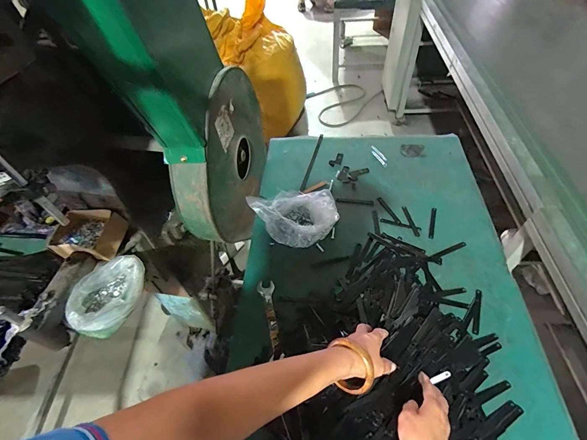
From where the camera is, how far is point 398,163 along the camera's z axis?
3.209 feet

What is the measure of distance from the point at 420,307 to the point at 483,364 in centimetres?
14.4

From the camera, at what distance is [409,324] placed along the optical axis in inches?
24.80

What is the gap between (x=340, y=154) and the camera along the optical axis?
103.1cm

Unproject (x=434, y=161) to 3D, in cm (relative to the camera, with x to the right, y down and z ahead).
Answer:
(41.9, -17.6, 95.5)

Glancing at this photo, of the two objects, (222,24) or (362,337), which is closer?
(362,337)

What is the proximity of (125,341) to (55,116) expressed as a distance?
144.4 cm

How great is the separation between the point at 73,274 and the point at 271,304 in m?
0.410

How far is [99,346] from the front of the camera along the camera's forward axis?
5.147 feet

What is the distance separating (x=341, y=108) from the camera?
8.872ft

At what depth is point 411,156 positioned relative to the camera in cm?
99.2

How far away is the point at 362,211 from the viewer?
870 mm

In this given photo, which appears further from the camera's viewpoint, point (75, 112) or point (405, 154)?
point (405, 154)

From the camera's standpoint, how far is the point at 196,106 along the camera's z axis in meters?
0.582

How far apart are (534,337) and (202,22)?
0.876 m

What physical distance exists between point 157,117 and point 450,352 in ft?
2.203

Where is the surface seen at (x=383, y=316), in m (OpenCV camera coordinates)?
(0.184, 0.196, 0.654)

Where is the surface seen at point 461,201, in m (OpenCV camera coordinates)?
(0.438, -0.047, 0.834)

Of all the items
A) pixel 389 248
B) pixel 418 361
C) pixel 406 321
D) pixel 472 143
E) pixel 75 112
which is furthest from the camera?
pixel 472 143

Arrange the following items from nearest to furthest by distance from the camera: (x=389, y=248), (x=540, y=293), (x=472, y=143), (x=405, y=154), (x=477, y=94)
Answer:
(x=389, y=248) < (x=405, y=154) < (x=477, y=94) < (x=540, y=293) < (x=472, y=143)

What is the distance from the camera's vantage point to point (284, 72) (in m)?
2.196

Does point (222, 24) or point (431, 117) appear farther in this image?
point (431, 117)

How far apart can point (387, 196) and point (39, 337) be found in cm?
85.7
